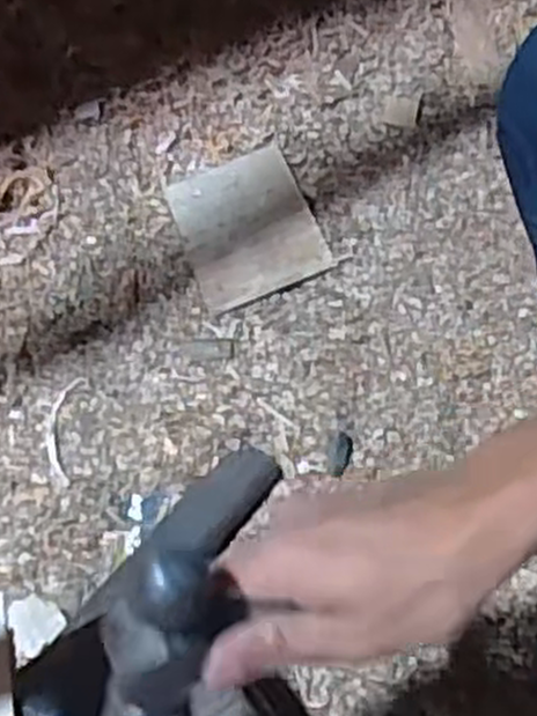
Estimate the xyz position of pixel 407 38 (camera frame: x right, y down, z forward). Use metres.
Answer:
(0.129, -0.295, 0.827)

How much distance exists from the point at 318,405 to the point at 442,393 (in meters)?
0.093

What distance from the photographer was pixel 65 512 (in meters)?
0.670

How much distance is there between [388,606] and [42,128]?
0.538m

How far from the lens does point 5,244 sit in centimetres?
73.5

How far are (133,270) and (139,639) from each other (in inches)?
17.86

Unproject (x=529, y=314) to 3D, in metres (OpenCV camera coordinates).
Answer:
(0.201, -0.034, 0.705)

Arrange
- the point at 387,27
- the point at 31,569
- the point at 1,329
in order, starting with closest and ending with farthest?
1. the point at 31,569
2. the point at 1,329
3. the point at 387,27

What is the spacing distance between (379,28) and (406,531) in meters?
0.600

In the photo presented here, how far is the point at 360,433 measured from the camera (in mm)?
683

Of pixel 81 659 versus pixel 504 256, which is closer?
pixel 81 659

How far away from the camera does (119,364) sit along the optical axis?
28.69 inches

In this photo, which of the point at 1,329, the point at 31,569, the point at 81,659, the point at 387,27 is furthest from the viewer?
the point at 387,27

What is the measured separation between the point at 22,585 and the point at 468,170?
0.477m

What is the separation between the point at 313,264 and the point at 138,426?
0.187 meters

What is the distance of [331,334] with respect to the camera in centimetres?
72.5

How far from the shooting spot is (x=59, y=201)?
2.443 feet

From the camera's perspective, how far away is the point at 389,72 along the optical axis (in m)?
0.806

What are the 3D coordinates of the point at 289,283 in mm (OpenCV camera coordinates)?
(17, -60, 742)

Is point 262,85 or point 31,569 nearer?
point 31,569

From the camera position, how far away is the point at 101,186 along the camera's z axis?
74.9cm

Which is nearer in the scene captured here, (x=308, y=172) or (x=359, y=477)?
(x=359, y=477)

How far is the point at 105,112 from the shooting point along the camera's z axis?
754mm
